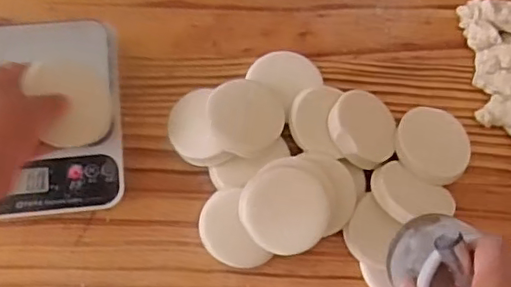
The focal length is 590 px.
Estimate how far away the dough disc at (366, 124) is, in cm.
57.3
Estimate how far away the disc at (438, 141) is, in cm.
58.5
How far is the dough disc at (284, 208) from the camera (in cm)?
52.4
